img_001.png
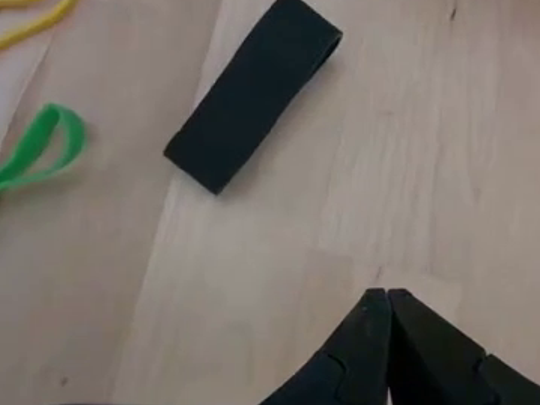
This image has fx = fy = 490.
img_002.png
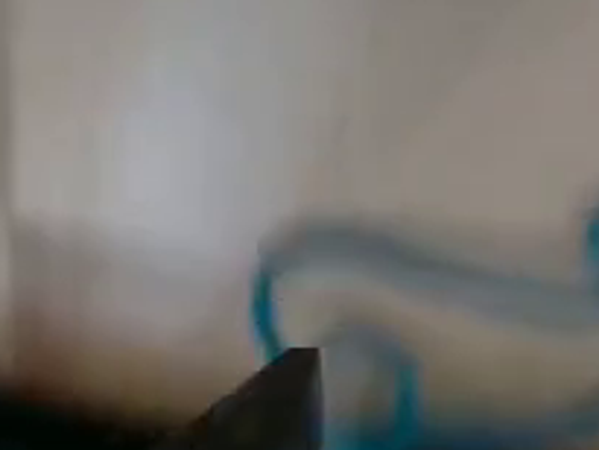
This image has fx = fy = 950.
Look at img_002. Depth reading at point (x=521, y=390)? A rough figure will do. 0.16 m
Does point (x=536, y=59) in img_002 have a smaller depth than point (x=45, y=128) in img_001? yep
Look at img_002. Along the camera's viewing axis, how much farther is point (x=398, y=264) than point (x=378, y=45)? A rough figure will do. 0.03 m
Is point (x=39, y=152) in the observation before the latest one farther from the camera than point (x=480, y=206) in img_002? yep
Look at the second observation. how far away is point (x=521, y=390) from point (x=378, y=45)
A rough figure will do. 0.07 m
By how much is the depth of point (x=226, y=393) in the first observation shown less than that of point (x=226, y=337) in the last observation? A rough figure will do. 0.03 m
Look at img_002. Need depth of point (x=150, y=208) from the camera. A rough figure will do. 0.14 m
